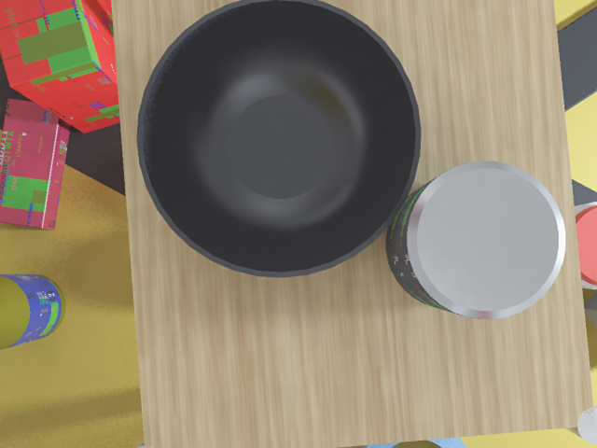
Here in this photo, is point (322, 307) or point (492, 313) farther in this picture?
point (322, 307)

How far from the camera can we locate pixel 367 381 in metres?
0.526

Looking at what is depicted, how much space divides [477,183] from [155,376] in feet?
0.732

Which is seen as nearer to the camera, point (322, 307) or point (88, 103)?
point (322, 307)

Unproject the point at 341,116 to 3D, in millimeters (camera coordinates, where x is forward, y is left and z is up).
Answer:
(527, -25, 62)

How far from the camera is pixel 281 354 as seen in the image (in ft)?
1.727

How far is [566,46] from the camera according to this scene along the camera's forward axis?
0.864 meters

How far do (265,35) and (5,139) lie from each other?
1.317 ft

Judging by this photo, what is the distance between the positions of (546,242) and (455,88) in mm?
146

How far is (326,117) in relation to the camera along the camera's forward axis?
52.9 cm

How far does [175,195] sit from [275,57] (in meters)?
0.099

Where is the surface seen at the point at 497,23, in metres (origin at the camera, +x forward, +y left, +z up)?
(0.536, -0.117, 0.118)

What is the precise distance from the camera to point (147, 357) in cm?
52.6

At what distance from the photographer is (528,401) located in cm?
52.5

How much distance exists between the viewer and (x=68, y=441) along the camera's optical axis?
0.854m

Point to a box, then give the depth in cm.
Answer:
(32,164), 82.3 cm

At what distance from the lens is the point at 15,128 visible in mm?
825

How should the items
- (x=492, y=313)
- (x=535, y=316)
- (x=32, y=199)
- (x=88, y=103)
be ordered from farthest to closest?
(x=32, y=199)
(x=88, y=103)
(x=535, y=316)
(x=492, y=313)
